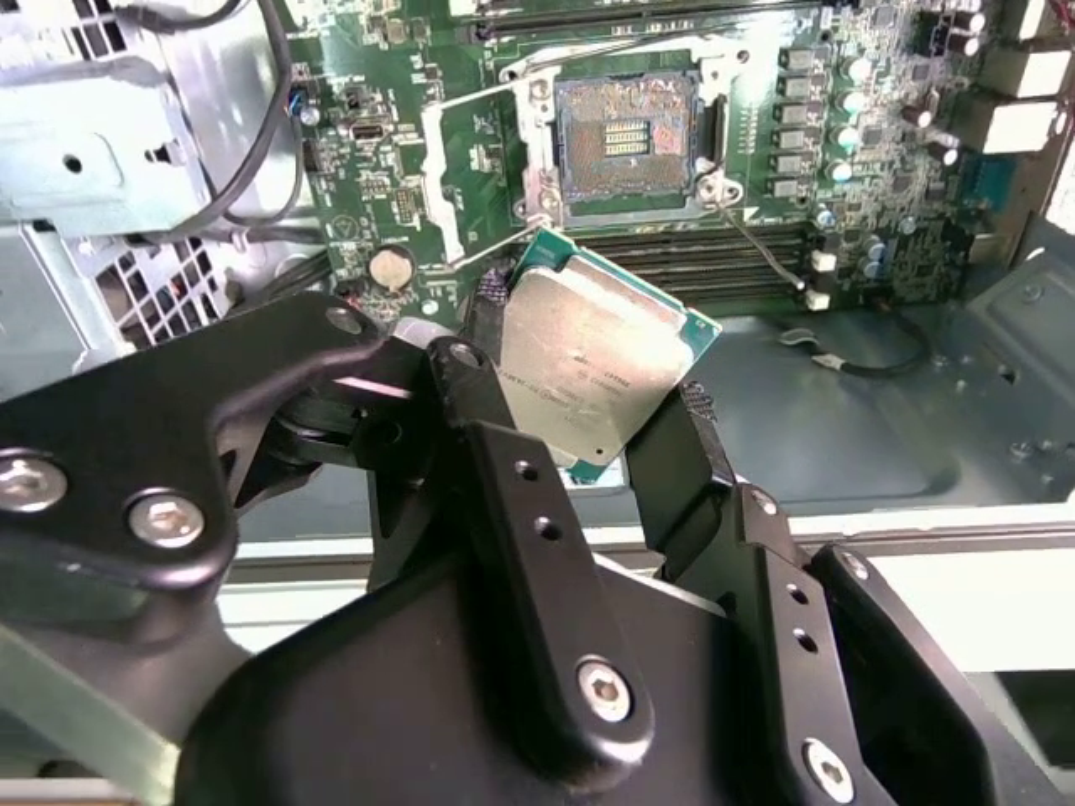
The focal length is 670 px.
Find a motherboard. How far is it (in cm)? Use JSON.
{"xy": [702, 141], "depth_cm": 28.4}
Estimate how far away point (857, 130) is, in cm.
28.1
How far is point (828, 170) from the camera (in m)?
0.289
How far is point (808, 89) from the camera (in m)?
0.269
